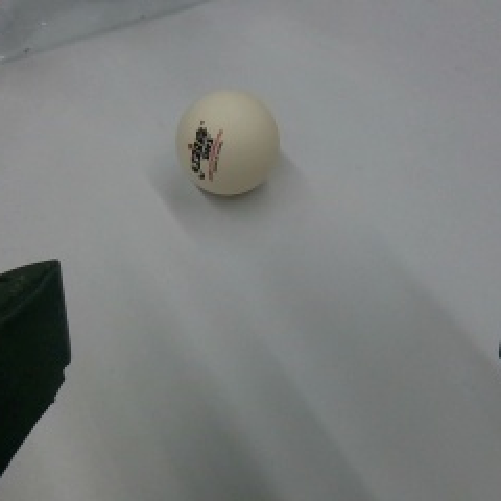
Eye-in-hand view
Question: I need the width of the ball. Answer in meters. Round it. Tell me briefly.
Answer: Maybe 0.04m.

